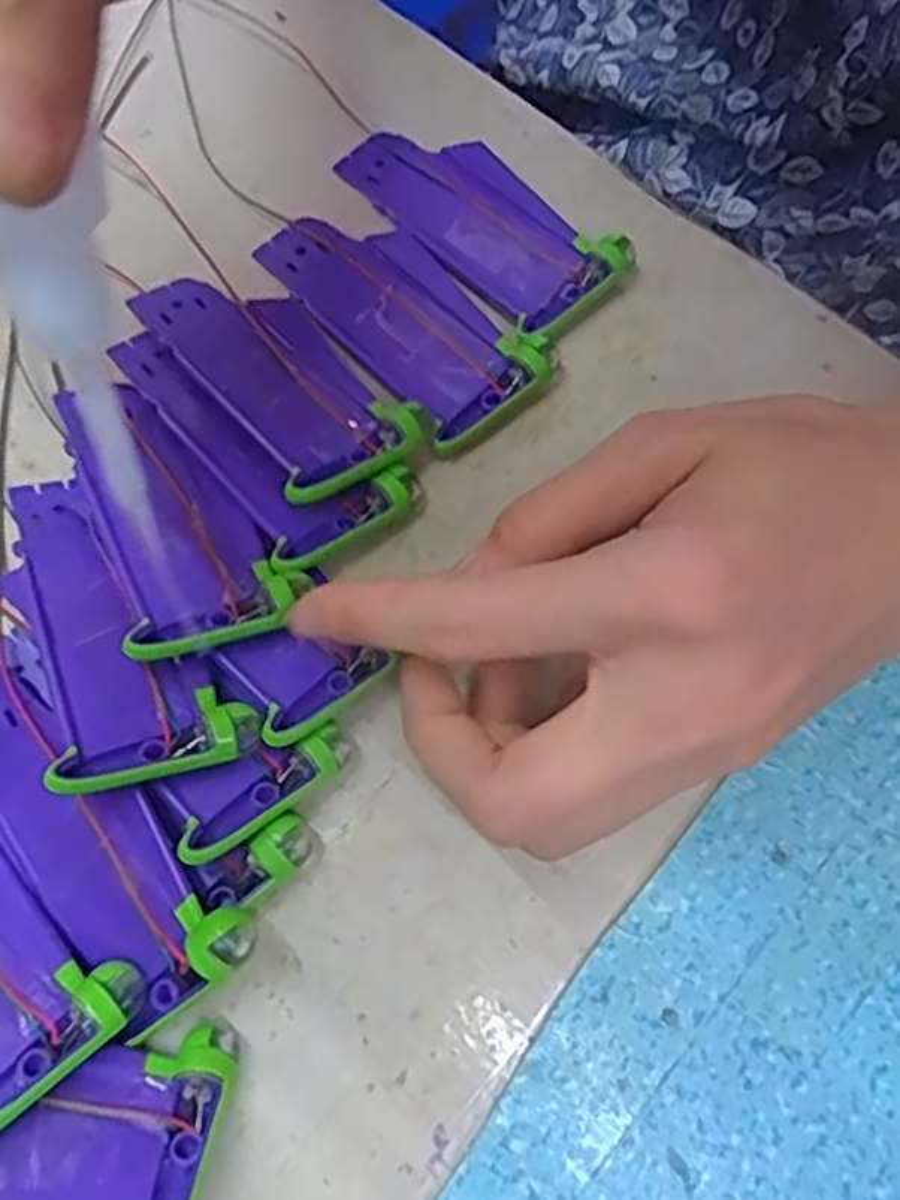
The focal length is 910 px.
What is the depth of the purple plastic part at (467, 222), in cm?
26.9
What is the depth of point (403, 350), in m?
0.252
